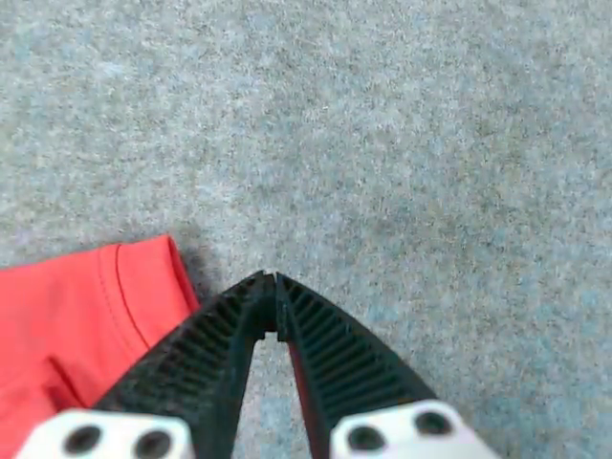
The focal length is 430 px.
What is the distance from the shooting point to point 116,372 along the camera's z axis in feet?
0.522

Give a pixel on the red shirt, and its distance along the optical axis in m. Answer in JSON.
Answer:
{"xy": [87, 306], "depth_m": 0.169}

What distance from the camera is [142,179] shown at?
18.9 cm

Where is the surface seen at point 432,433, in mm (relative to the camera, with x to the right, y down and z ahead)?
(23, 37, 77)

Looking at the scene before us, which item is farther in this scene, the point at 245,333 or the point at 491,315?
the point at 491,315

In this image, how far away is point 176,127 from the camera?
0.632ft

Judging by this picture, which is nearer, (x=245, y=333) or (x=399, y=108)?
(x=245, y=333)

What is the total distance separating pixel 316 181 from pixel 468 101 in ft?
0.273

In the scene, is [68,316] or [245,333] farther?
[68,316]

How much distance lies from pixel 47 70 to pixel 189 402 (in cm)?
17.2

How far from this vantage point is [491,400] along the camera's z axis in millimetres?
192

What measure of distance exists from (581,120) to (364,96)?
0.356 feet

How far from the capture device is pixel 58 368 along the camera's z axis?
6.35 inches

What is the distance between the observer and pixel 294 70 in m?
0.200

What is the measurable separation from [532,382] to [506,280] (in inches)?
1.82

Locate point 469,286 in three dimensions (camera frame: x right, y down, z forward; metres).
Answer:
(0.077, 0.028, 0.197)

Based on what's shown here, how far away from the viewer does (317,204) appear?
0.194m

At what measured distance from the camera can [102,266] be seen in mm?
170
